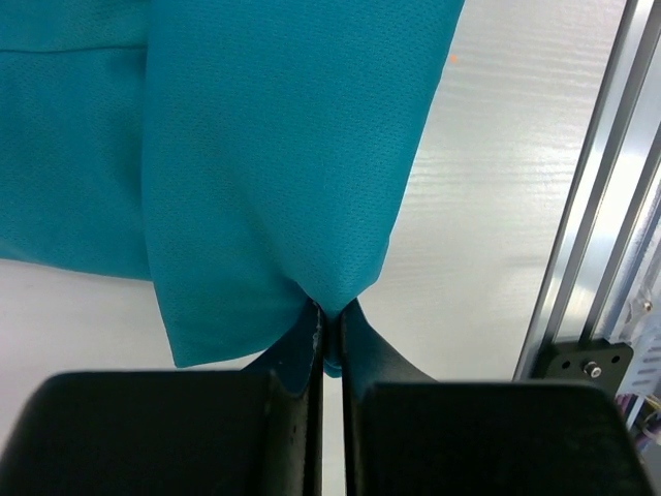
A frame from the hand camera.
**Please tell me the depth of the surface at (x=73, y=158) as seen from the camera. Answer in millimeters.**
157 millimeters

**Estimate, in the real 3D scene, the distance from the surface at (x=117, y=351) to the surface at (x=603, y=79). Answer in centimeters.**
28.2 centimeters

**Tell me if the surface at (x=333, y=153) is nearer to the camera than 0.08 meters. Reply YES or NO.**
NO

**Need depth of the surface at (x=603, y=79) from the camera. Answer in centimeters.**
19.9 centimeters

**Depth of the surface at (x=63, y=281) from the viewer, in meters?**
0.186 meters

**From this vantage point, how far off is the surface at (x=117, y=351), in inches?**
8.1 inches

